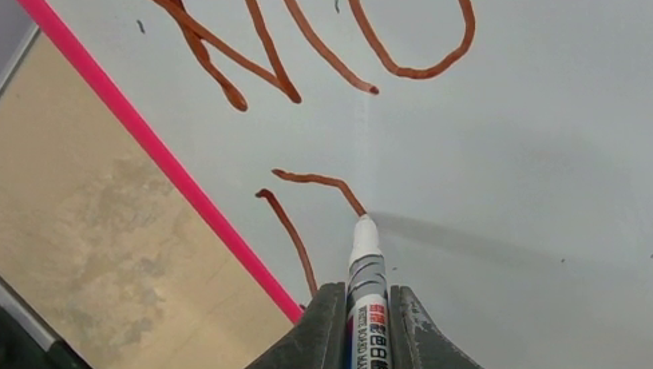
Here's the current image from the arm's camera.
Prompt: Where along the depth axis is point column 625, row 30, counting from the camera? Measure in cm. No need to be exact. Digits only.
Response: 15

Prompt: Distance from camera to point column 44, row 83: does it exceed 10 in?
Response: Yes

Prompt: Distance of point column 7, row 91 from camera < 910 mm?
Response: Yes

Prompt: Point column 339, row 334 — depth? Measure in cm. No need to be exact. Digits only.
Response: 11

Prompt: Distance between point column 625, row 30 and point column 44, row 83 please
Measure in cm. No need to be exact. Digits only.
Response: 46

